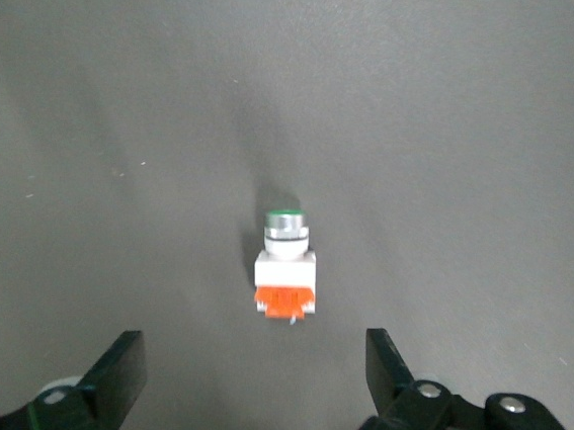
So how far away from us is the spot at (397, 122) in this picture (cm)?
24.3 centimeters

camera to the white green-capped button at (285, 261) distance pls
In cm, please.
23.8 centimeters

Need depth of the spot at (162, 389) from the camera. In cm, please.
28.8 centimeters

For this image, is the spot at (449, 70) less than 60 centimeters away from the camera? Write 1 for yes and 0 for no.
1

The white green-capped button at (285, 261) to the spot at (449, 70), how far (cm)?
15.2 centimeters

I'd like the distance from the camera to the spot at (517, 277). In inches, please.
10.0 inches

